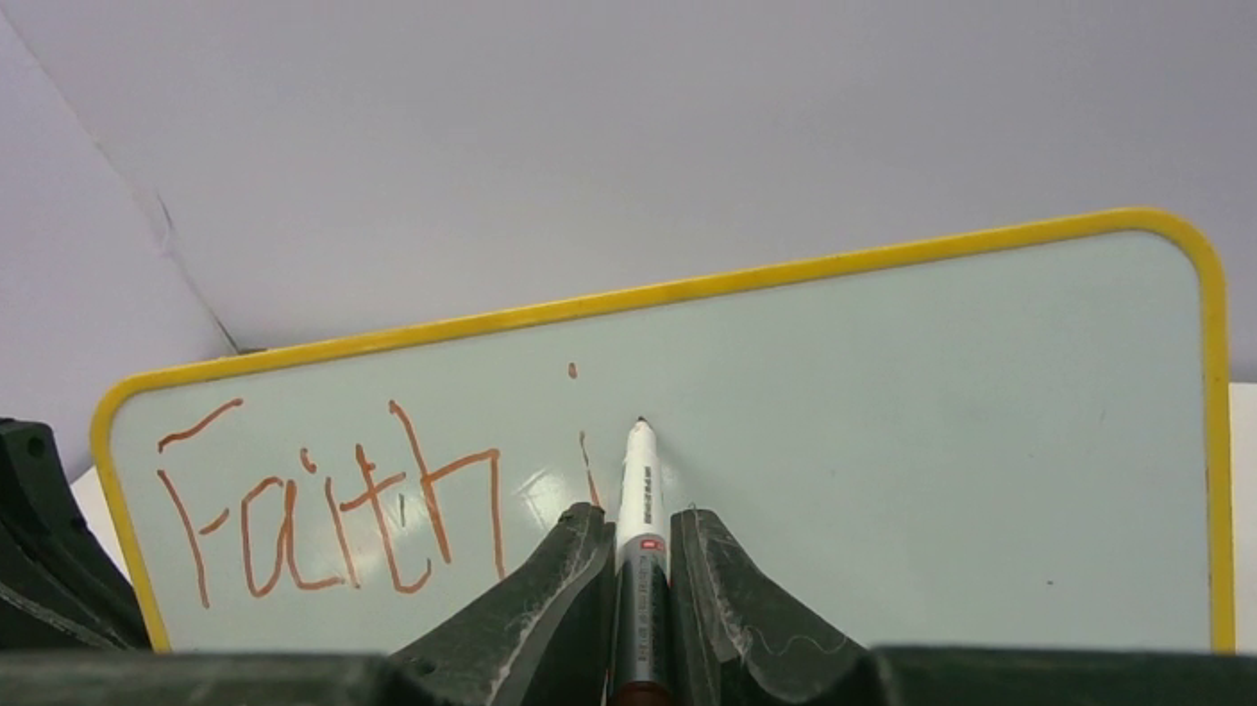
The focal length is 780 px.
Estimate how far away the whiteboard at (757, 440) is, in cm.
23.9
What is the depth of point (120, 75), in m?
0.68
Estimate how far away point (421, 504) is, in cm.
24.9
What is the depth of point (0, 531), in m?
0.26
